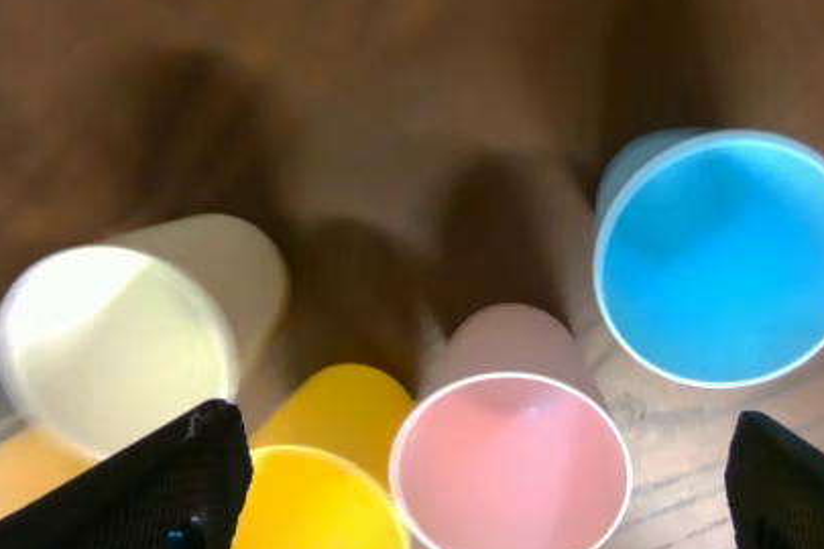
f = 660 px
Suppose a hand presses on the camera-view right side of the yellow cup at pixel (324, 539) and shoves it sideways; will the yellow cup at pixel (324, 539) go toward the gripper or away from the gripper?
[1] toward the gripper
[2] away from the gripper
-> 2
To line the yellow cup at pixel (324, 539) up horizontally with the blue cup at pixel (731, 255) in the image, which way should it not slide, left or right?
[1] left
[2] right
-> 1
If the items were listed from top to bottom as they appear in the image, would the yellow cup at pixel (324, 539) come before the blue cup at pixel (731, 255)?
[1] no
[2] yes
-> 1
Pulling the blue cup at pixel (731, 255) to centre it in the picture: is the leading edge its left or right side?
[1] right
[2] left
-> 2
